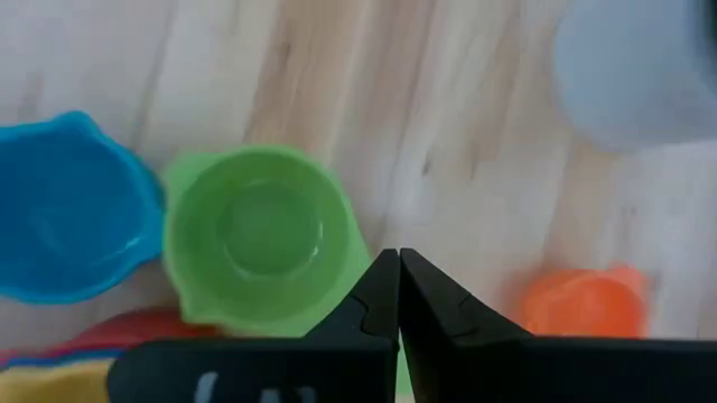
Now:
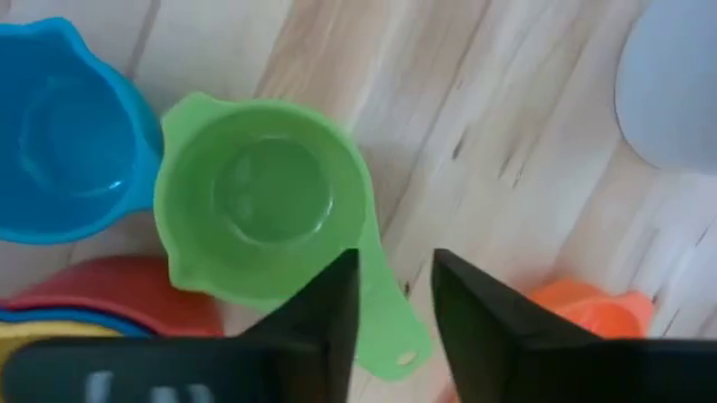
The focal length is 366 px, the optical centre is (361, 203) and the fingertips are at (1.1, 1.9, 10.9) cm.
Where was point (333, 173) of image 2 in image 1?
[317, 204]
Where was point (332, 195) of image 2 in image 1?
[320, 221]
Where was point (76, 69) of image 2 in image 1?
[91, 149]
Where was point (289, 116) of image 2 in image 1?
[270, 157]
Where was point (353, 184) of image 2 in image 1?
[335, 209]
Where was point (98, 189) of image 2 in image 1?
[109, 252]
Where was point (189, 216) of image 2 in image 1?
[192, 257]
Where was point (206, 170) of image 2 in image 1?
[205, 216]
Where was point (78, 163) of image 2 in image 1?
[92, 231]
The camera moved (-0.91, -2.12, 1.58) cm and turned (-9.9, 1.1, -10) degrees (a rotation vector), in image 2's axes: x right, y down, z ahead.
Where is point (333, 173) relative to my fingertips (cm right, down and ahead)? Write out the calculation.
Same point in image 1: (317, 204)
Lens distortion: small
With the camera's turn undone = (317, 204) rotated by (9.9, -1.1, 10) degrees = (315, 132)
Shift in y = 132 - 173 = -41 px
Pixels from centre = 132 - 203 = -71 px
Depth = (focal length × move down - pixels from centre × move ahead) / shift = (366 × (-2.12) - (-71) × 1.58) / (-41) = (-775.92 - (-112.18)) / (-41) = -663.74 / (-41) = 16.2 cm
Right of the camera = (x - centre x) × depth / focal length = (333 - 361) × 16.2 / 366 = -1.2 cm
Down from the camera = (y - centre y) × depth / focal length = (173 - 203) × 16.2 / 366 = -1.3 cm
Offset = (right, down, depth) - fingertips = (-1.2, -1.3, 16.2) - (1.1, 1.9, 10.9) = (-2.3, -3.2, 5.3) cm
Would closing now pinch that exact spot? no
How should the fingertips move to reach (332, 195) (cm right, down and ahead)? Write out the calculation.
Same point in image 1: (320, 221)
Lens distortion: small
With the camera's turn undone = (320, 221) rotated by (9.9, -1.1, 10) degrees = (316, 150)
Shift in y = 150 - 195 = -45 px
Pixels from centre = 150 - 203 = -53 px
Depth = (focal length × move down - pixels from centre × move ahead) / shift = (366 × (-2.12) - (-53) × 1.58) / (-45) = (-775.92 - (-83.74)) / (-45) = -692.18 / (-45) = 15.4 cm
Right of the camera = (x - centre x) × depth / focal length = (332 - 361) × 15.4 / 366 = -1.2 cm
Down from the camera = (y - centre y) × depth / focal length = (195 - 203) × 15.4 / 366 = -0.3 cm
Offset = (right, down, depth) - fingertips = (-1.2, -0.3, 15.4) - (1.1, 1.9, 10.9) = (-2.3, -2.2, 4.5) cm
Would closing now pinch that exact spot? no
